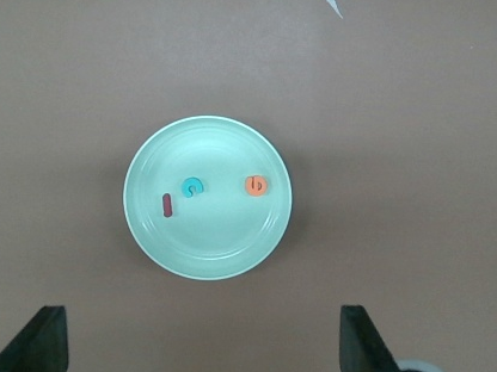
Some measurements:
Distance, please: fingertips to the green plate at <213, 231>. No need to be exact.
Distance is 0.41 m.
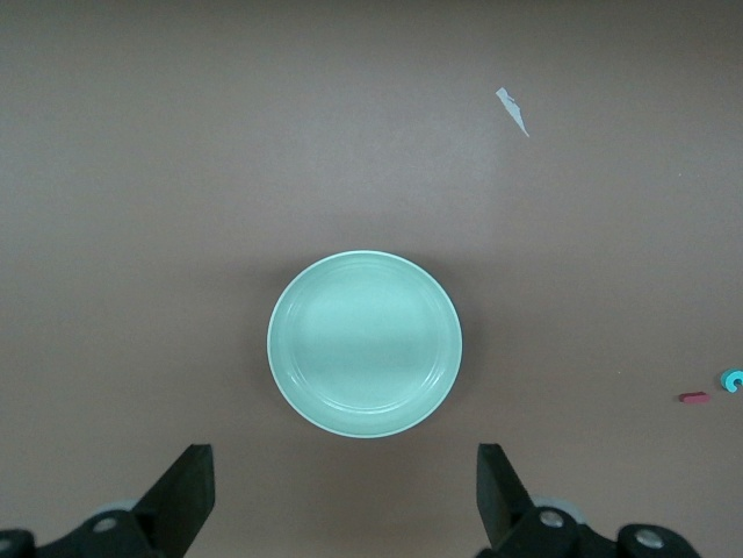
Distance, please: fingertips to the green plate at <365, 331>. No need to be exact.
Distance is 0.31 m.
